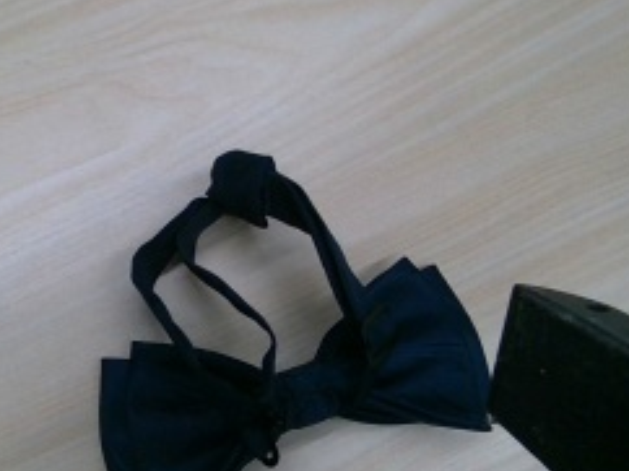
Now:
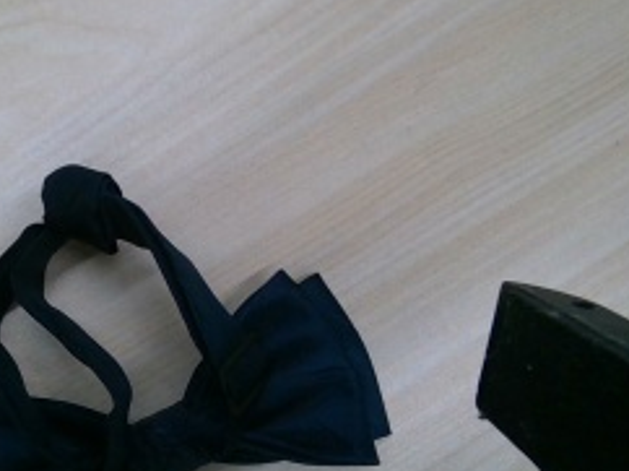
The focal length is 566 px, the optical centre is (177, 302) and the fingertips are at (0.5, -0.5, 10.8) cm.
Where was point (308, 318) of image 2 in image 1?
[428, 300]
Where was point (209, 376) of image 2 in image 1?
[343, 337]
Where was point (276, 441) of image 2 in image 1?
[400, 399]
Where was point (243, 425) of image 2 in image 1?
[371, 382]
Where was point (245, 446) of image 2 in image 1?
[372, 401]
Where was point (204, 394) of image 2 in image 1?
[336, 354]
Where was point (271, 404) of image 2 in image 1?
[395, 368]
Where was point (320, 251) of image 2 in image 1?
[437, 246]
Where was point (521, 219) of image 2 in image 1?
[623, 234]
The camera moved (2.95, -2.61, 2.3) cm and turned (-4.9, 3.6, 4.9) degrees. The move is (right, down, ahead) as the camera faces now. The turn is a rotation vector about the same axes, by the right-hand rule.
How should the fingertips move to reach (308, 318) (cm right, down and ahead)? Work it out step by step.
Match in image 1: (428, 300)
Lens distortion: small
Without the rotation = (428, 300) rotated by (4.9, -3.6, -4.9) degrees = (385, 233)
Shift in y = 233 - 318 = -85 px
Pixels from centre = 233 - 302 = -69 px
Depth = (focal length * move down - pixels from centre * move ahead) / shift = (566 * (-2.61) - (-69) * 2.3) / (-85) = (-1477.26 - (-158.7)) / (-85) = -1318.56 / (-85) = 15.5 cm
Right of the camera = (x - centre x) * depth / focal length = (308 - 177) * 15.5 / 566 = 3.6 cm
Down from the camera = (y - centre y) * depth / focal length = (318 - 302) * 15.5 / 566 = 0.4 cm
From the fingertips = (right, down, depth) - fingertips = (3.6, 0.4, 15.5) - (0.5, -0.5, 10.8) = (3.1, 0.9, 4.7) cm
Between the fingers? no
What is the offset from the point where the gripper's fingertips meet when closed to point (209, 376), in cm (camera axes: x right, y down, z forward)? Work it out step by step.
Match in image 1: (343, 337)
Lens distortion: small
Without the rotation = (343, 337) rotated by (4.9, -3.6, -4.9) degrees = (305, 276)
Shift in y = 276 - 376 = -100 px
Pixels from centre = 276 - 302 = -26 px
Depth = (focal length * move down - pixels from centre * move ahead) / shift = (566 * (-2.61) - (-26) * 2.3) / (-100) = (-1477.26 - (-59.8)) / (-100) = -1417.46 / (-100) = 14.2 cm
Right of the camera = (x - centre x) * depth / focal length = (209 - 177) * 14.2 / 566 = 0.8 cm
Down from the camera = (y - centre y) * depth / focal length = (376 - 302) * 14.2 / 566 = 1.9 cm
From the fingertips = (right, down, depth) - fingertips = (0.8, 1.9, 14.2) - (0.5, -0.5, 10.8) = (0.3, 2.4, 3.4) cm
Between the fingers? no
